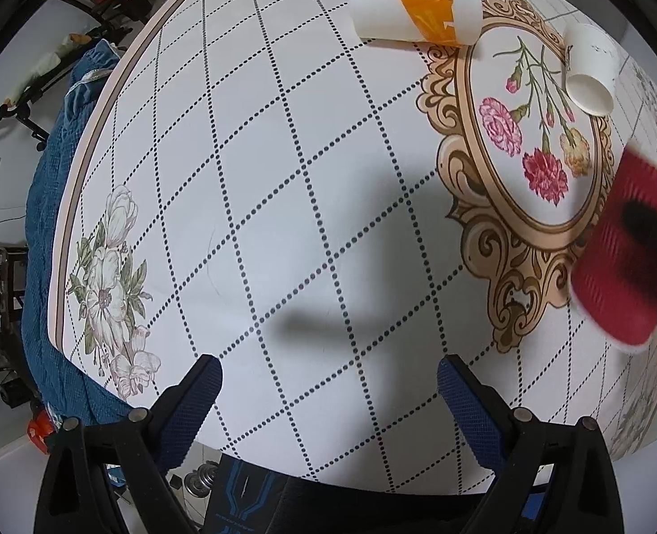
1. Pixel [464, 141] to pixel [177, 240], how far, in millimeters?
Pixel [464, 141] and pixel [177, 240] are 323mm apart.
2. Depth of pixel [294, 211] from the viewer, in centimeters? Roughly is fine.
Measured from the camera, pixel [294, 211] is 25cm away.
